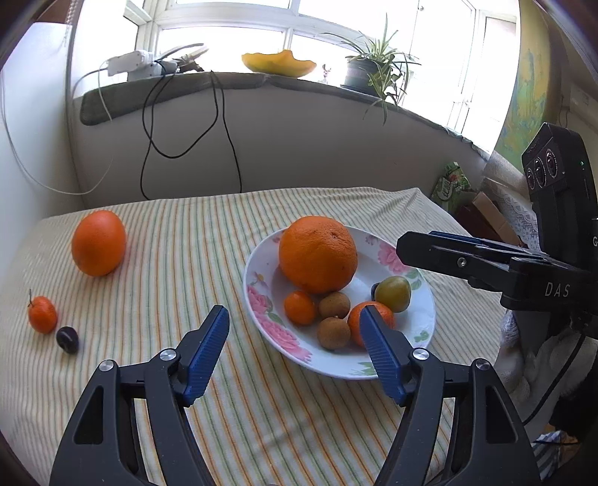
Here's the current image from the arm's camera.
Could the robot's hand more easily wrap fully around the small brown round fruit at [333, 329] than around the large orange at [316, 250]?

yes

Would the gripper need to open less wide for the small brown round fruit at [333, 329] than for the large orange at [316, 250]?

yes

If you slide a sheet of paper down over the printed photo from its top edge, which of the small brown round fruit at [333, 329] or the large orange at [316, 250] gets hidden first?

the large orange

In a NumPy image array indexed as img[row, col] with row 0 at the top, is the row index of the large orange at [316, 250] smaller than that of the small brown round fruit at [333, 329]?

yes

